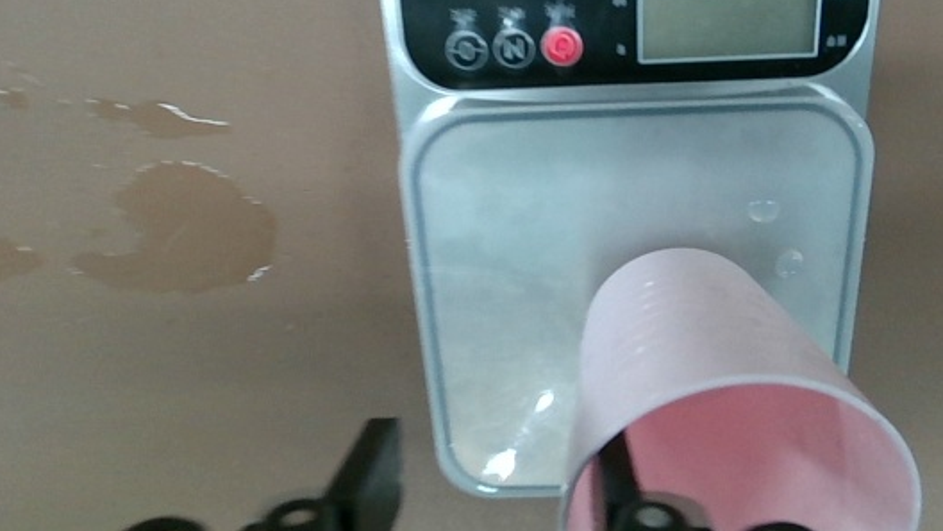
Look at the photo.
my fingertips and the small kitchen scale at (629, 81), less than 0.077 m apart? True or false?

False

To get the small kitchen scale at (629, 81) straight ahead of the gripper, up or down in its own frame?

up

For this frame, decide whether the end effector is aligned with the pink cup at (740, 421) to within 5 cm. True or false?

False

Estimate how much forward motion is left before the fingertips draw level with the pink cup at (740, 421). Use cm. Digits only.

4.5

